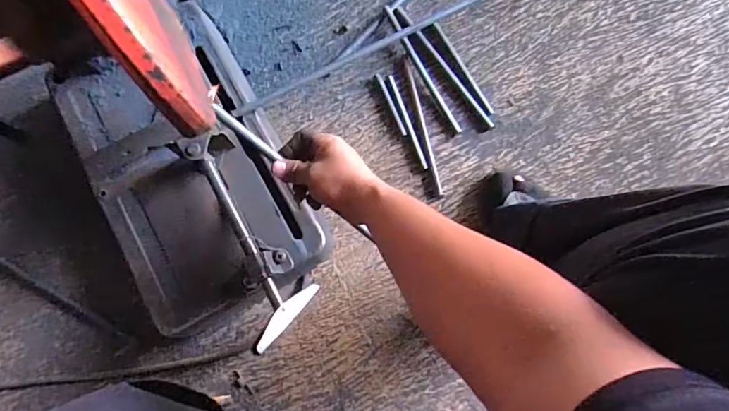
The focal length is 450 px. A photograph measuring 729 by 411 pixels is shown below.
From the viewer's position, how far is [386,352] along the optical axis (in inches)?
25.83

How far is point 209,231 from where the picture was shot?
2.037 feet

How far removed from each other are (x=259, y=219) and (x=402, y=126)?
263 millimetres

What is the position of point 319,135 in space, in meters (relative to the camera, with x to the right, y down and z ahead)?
(-0.048, -0.075, 0.484)

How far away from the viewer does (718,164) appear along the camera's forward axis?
0.696 metres

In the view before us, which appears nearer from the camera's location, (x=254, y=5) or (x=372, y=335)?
(x=372, y=335)

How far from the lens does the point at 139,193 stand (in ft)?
2.060

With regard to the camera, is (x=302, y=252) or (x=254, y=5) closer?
(x=302, y=252)

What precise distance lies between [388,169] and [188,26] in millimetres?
368

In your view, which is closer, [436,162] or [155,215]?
[155,215]

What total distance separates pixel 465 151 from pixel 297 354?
15.60 inches

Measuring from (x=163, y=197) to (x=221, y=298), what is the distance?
0.530 feet

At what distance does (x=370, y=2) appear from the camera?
2.488ft

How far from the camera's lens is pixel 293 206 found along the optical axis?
0.632m

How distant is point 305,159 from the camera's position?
48.8cm

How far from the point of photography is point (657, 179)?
698 millimetres

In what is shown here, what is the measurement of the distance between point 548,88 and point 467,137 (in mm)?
159

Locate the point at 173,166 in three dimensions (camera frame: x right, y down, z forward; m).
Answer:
(-0.266, -0.054, 0.630)

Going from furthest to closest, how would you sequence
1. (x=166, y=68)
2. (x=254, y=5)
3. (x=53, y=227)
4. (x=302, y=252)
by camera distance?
(x=254, y=5)
(x=53, y=227)
(x=302, y=252)
(x=166, y=68)

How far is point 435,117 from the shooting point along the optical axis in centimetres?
71.4

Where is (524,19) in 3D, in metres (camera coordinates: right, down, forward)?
(0.267, -0.310, 0.742)

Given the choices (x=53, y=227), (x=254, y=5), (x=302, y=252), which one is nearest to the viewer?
(x=302, y=252)

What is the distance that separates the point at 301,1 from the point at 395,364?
0.601 metres
